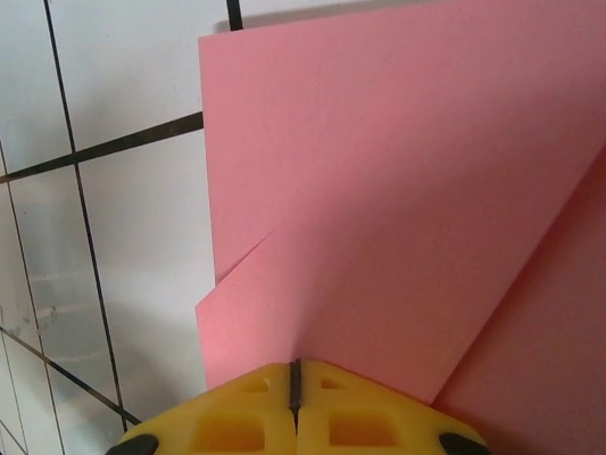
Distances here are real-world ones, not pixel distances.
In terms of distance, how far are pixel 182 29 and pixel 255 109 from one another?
0.033 metres

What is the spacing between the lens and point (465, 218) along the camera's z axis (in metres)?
0.065

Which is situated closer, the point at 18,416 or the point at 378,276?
the point at 378,276

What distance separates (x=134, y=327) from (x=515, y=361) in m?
0.124

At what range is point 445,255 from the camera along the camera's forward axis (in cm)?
6.8

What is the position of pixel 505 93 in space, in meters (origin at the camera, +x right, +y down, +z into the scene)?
(0.026, -0.017, 0.058)

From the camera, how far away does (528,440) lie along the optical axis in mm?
65

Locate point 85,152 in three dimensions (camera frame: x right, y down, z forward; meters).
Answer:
(-0.076, -0.026, 0.153)

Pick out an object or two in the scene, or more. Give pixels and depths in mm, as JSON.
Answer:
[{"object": "overlapping pink layers", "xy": [400, 192], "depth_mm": 71}]

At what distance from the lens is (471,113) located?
6.1 cm

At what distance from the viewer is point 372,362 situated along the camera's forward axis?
81mm

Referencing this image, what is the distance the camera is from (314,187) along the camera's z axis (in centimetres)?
8.2

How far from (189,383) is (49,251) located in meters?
0.114

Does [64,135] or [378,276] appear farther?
[64,135]

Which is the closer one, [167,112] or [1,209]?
[167,112]

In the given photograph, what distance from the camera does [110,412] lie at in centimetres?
18.4

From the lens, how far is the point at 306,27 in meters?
0.076

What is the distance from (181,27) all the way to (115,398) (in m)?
0.145
